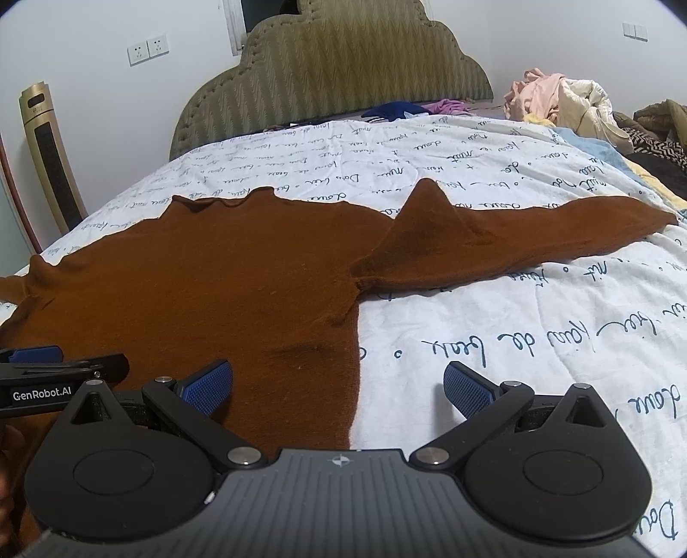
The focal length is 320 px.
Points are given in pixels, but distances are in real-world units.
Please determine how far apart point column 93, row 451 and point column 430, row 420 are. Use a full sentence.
Between point column 93, row 451 and point column 430, row 420, the distance is 0.131 m.
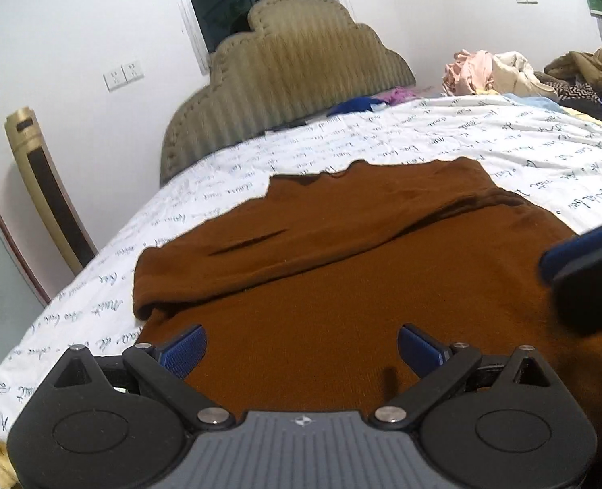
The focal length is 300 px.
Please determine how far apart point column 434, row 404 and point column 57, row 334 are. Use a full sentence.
Between point column 434, row 404 and point column 57, row 334, the distance is 0.396 m.
